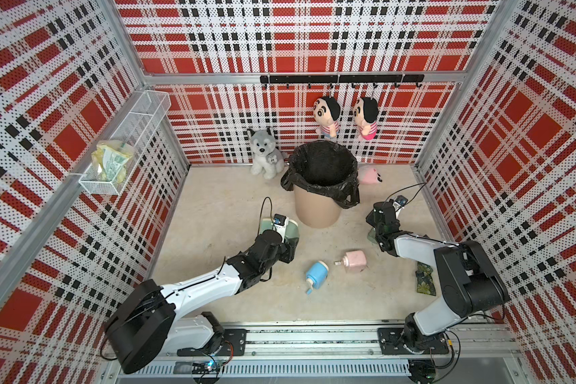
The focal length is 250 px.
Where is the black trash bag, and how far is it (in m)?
(324, 166), 0.988 m
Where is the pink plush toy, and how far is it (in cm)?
(370, 176), 109.6 cm
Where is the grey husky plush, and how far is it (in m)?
(268, 160), 1.110 m
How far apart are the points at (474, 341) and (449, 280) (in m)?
0.484
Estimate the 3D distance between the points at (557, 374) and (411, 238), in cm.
50.6
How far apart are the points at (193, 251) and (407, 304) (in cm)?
78.1
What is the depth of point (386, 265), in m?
0.909
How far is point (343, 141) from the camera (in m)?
1.202
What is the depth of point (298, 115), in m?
1.078
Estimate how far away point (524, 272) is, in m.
0.716
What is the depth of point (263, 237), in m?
0.644
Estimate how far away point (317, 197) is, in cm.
81.1
